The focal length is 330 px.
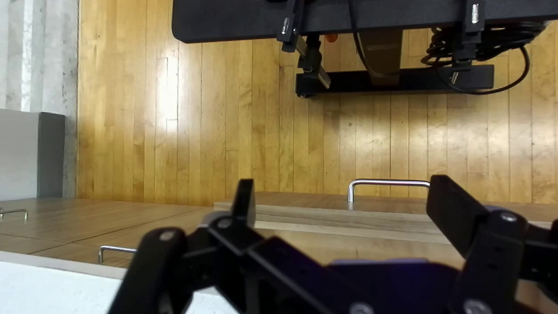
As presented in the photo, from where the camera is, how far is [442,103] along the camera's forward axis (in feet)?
3.347

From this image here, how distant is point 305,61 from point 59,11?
148.4cm

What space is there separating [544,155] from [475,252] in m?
1.120

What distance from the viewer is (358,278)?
0.089 meters

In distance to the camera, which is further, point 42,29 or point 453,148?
point 42,29

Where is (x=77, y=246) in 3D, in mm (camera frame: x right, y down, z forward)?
(-356, 158, 578)

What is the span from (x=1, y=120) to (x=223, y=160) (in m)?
0.880

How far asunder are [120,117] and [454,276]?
141.7 cm

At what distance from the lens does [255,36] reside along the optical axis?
1.389 feet

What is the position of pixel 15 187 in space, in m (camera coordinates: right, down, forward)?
(-1.042, 0.120, 1.293)

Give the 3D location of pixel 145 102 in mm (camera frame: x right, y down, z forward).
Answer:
(-521, -214, 1275)

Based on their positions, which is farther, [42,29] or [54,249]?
[42,29]

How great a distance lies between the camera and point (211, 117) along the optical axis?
119.7 cm

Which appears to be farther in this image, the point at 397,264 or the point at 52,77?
the point at 52,77

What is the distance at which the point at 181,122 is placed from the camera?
1230 mm

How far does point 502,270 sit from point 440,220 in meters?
0.066

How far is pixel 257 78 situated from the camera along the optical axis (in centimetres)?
115.0

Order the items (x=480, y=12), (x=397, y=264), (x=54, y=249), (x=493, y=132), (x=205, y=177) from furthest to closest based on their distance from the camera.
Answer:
(x=205, y=177), (x=493, y=132), (x=54, y=249), (x=480, y=12), (x=397, y=264)

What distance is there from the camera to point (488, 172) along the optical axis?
991 millimetres

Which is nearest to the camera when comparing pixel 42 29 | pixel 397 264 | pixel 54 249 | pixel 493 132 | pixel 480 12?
pixel 397 264

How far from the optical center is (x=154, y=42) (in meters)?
1.265

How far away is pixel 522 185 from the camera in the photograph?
0.967m

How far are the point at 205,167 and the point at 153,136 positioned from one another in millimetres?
251
